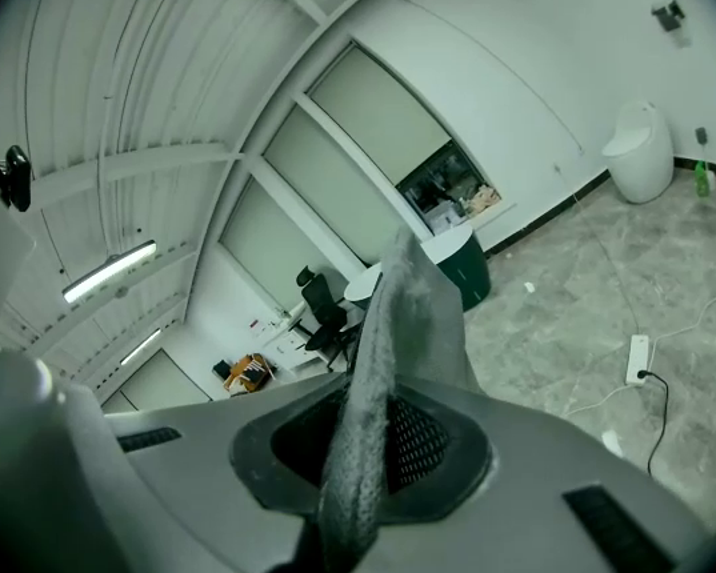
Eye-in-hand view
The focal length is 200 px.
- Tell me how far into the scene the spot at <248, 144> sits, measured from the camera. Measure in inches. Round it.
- 75 in
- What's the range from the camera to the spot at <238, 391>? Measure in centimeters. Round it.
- 423 cm
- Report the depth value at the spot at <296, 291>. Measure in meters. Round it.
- 3.09 m
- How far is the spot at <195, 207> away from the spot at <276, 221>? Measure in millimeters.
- 1264 mm
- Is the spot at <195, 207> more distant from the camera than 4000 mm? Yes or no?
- no
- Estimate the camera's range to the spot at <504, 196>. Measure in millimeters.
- 1481 mm
